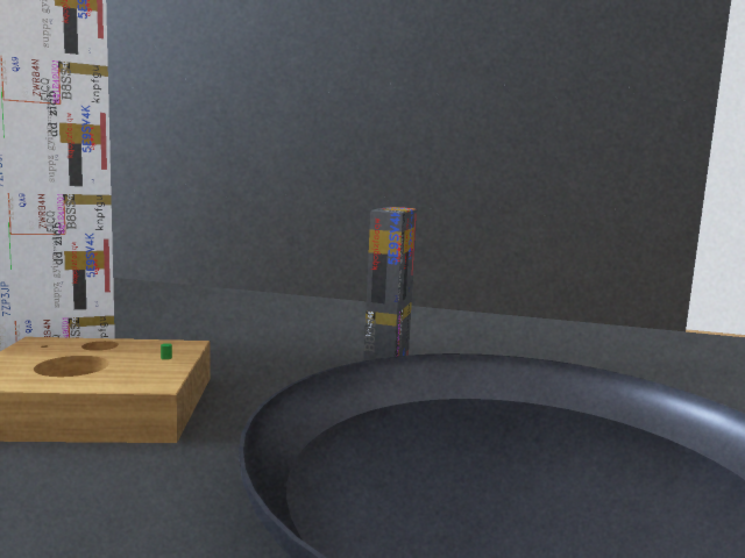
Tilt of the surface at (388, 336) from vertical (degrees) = 0
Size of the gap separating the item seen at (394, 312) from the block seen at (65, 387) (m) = 0.093
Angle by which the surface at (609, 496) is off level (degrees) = 0
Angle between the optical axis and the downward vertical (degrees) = 80
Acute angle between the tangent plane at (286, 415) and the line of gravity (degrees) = 37
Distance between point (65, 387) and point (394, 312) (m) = 0.179
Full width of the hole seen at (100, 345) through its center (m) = 0.019
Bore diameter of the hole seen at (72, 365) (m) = 0.035
